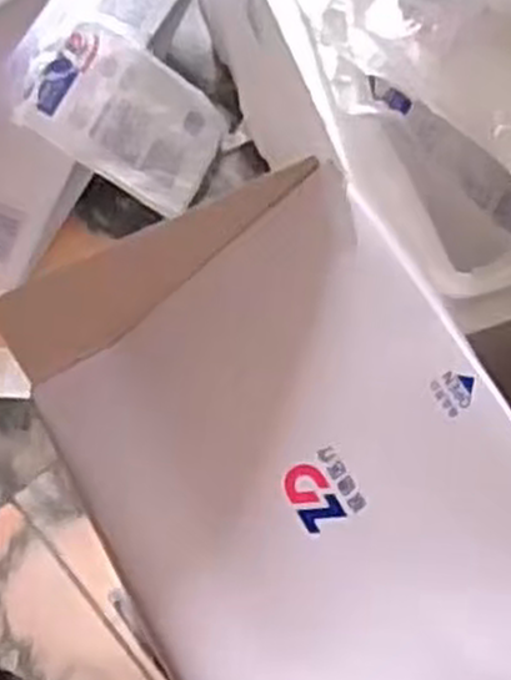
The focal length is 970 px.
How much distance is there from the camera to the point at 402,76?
585mm

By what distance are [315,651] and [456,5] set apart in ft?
1.23

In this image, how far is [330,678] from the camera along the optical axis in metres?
0.41

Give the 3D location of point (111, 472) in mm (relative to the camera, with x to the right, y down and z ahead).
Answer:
(-68, 64, 470)

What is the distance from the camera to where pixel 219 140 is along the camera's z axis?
101.0cm

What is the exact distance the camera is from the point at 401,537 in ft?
1.37

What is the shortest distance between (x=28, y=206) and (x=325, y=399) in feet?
1.93

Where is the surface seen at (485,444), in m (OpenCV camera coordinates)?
(0.098, 0.045, 0.409)

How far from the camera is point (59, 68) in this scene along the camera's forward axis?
3.212ft

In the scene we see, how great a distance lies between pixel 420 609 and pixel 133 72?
708 mm

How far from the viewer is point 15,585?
2.706 ft

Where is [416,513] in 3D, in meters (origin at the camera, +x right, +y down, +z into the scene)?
(0.071, 0.076, 0.418)

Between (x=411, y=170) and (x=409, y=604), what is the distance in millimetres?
298

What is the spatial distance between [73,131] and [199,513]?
590mm

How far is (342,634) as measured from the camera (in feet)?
1.36

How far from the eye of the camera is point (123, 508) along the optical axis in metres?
0.46

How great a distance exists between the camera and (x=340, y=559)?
426 mm

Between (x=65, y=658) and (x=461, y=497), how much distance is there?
492 mm
